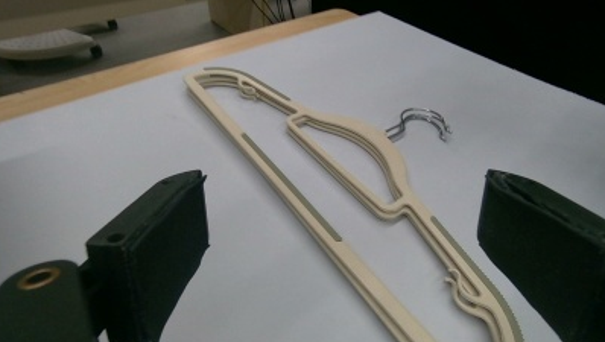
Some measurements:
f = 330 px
The depth at pixel (345, 239) is 10.4 in.
A straight line from pixel (177, 41) to pixel (345, 239) would be 74.3 in long.
Pixel (85, 306) lies at a distance from pixel (228, 3) of about 78.8 in.
In this image, the depth of pixel (177, 41) is roughly 71.8 in.
Looking through the camera, pixel (415, 40) is about 21.0 in away.
From pixel (207, 300) to pixel (415, 40) it is 19.6 in.
From the lens, pixel (85, 306) is about 2.1 in away.
Pixel (174, 99) is at a depth of 15.4 in.
